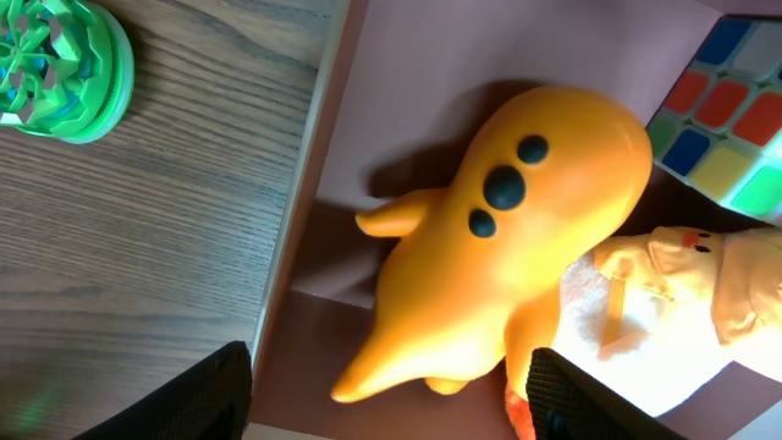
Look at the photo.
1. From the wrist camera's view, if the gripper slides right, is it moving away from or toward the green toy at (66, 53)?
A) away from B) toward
A) away from
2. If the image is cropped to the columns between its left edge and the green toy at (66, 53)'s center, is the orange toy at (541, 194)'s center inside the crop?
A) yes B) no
B) no
